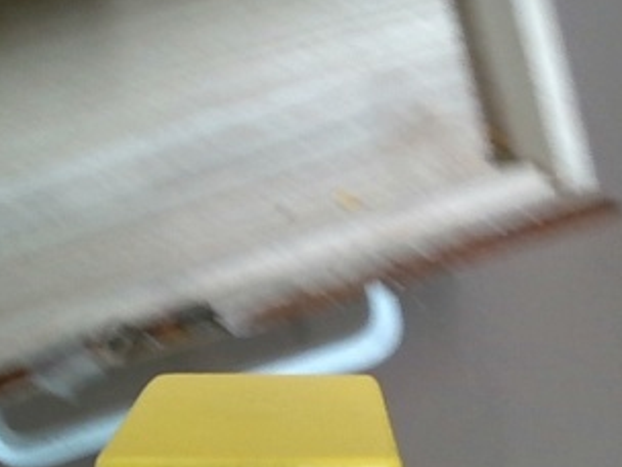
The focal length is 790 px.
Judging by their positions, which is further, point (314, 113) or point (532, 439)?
point (532, 439)

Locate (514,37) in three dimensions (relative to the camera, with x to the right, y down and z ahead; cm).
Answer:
(7.9, -7.6, 30.8)

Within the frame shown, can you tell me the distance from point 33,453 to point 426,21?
0.764 feet

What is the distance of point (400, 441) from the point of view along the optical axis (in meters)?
0.467

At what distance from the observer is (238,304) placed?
0.268 m

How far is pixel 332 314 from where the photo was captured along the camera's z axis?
459 mm

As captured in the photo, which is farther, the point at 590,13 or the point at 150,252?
the point at 590,13

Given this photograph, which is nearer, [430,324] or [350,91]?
[350,91]

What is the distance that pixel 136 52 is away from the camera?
0.314 meters

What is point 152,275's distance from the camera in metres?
0.319

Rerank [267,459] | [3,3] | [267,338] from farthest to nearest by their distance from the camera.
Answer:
[267,338]
[3,3]
[267,459]

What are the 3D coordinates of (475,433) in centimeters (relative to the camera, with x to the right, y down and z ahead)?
(9.8, 11.9, 47.0)

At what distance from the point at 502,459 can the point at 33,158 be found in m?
0.321

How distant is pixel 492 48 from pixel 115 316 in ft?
0.596

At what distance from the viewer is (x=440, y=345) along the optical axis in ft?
1.528

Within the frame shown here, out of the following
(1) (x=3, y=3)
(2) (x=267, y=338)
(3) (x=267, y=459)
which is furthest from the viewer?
(2) (x=267, y=338)

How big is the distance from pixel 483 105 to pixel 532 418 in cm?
22.7

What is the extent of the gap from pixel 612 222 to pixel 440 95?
0.645ft

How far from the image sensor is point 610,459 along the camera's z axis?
18.78 inches

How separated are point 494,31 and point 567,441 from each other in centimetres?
27.1

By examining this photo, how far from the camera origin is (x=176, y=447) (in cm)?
13.2

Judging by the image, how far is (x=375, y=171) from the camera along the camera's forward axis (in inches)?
12.87

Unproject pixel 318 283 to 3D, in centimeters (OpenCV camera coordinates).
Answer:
(0.2, 1.7, 26.5)
